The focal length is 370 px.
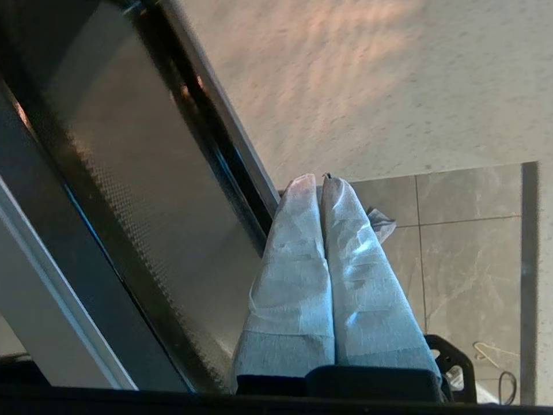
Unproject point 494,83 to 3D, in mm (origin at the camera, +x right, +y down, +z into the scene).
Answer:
(193, -110, 325)

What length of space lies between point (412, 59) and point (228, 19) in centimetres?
16.6

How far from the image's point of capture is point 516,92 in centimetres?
32.6

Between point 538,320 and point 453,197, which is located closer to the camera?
point 538,320

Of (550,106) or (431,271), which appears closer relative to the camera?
(550,106)

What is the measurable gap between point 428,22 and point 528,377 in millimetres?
389

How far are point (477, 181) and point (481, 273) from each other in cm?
29.4

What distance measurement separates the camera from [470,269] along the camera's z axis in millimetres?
1136

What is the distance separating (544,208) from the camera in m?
0.354

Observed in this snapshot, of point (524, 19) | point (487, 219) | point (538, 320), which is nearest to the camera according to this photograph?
point (524, 19)

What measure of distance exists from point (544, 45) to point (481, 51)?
53 mm

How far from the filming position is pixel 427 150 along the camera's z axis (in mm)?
348

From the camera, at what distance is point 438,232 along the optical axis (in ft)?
3.680

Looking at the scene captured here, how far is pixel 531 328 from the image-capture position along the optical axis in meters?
0.391

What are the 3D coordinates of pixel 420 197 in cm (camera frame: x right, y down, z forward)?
(42.8, -3.0, 109.9)

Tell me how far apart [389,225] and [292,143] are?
0.846 metres

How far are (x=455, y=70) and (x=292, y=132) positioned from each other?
154 mm

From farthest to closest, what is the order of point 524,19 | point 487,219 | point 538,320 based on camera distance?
1. point 487,219
2. point 538,320
3. point 524,19

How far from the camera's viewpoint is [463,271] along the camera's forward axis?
3.752ft

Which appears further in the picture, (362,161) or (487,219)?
(487,219)

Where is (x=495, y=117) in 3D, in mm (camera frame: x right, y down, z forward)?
(198, -82, 333)

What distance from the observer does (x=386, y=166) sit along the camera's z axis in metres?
0.359

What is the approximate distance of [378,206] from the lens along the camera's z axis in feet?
3.719
